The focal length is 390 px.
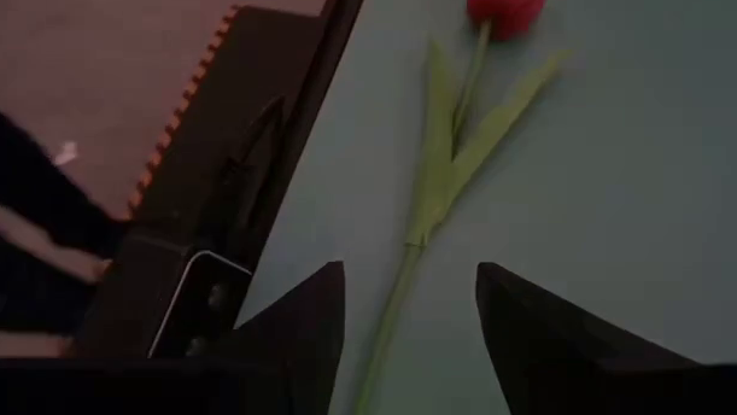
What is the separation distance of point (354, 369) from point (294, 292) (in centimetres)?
7.3

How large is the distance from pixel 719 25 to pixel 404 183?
0.171 meters

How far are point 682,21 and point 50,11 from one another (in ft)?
5.303

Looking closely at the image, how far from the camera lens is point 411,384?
14.0 centimetres

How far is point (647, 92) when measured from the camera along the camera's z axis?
0.568ft

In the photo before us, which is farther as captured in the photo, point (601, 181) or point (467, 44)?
point (467, 44)

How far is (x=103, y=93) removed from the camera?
1.091 m

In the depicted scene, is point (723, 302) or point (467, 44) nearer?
point (723, 302)

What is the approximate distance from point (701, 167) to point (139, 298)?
0.215 m

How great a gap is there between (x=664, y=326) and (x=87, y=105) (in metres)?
1.325

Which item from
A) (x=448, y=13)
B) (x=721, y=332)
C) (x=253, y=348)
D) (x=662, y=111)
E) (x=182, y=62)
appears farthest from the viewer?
(x=182, y=62)

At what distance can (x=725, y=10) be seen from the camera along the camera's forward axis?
0.185 meters

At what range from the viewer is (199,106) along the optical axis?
0.189 meters

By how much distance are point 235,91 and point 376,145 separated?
0.075 meters

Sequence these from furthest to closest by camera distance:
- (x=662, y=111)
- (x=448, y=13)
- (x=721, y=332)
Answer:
(x=448, y=13) → (x=662, y=111) → (x=721, y=332)

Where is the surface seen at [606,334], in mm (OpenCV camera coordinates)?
(40, 22, 65)

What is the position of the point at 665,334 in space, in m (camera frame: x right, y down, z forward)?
(0.109, 0.047, 0.139)

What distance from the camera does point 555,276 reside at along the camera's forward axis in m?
0.149

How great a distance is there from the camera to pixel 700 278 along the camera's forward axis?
0.476 ft

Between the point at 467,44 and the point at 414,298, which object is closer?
the point at 414,298

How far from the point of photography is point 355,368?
14.3 centimetres

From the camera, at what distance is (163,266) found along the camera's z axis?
0.115 metres

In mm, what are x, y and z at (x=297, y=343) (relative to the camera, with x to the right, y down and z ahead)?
(-11, 22, 63)
